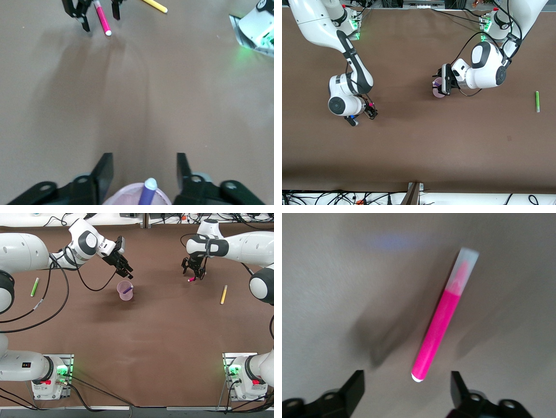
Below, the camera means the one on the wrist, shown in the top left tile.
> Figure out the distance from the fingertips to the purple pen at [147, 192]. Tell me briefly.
The distance from the fingertips to the purple pen at [147, 192] is 40 millimeters.
